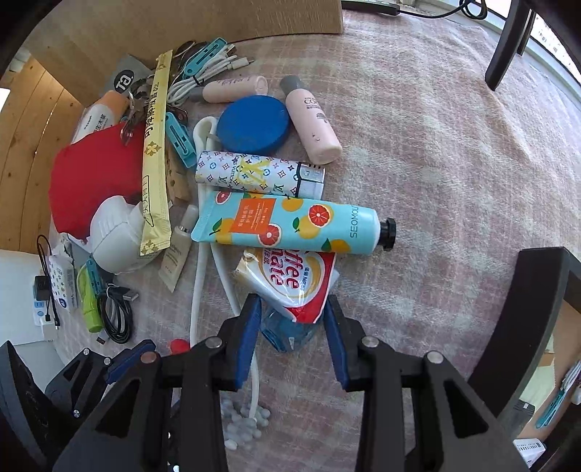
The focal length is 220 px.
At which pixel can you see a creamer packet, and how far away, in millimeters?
(291,280), 116 millimeters

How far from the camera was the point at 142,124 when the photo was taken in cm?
14.7

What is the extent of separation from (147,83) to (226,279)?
0.769 feet

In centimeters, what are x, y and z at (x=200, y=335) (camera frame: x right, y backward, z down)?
(-6.8, -14.9, 7.0)

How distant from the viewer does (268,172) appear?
0.126 meters

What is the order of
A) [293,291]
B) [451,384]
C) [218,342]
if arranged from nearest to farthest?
[451,384] → [218,342] → [293,291]

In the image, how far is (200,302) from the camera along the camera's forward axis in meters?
0.150

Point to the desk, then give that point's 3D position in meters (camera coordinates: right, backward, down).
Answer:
(454,153), at (0.108, -0.110, -0.059)

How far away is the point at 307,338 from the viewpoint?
11.9cm

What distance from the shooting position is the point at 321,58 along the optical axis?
138 millimetres

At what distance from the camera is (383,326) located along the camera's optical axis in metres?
0.119

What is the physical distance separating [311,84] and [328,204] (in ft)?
0.336

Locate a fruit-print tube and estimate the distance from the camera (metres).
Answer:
(291,223), 0.116 metres

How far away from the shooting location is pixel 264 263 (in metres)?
0.121

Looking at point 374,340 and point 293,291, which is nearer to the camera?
point 374,340

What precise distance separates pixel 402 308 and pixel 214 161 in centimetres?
14.4

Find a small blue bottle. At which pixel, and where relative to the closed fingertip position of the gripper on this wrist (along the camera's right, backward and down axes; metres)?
[287, 332], offset (-0.003, 0.014, 0.013)

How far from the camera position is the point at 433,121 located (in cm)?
11.4

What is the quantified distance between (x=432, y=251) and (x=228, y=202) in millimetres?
126

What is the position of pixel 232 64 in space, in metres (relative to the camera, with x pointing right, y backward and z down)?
(-0.053, -0.152, -0.162)

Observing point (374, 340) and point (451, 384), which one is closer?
point (451, 384)
